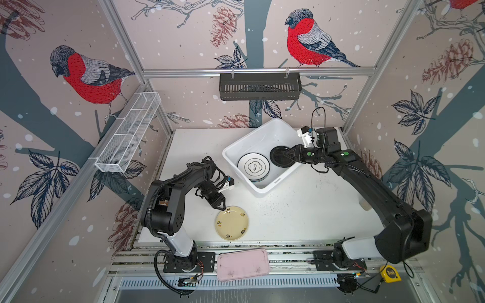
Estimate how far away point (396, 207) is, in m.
0.440
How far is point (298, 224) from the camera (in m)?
0.849
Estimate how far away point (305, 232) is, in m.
0.838
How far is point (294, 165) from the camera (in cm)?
88.5
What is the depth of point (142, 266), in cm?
75.0
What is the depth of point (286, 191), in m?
0.958
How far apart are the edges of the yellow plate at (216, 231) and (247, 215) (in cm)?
15.6
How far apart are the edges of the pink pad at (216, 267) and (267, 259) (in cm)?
20.4
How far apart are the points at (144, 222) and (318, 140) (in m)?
0.586
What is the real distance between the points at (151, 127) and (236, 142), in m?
0.521
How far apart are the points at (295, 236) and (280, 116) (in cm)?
71.7
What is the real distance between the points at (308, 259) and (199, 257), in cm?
45.3
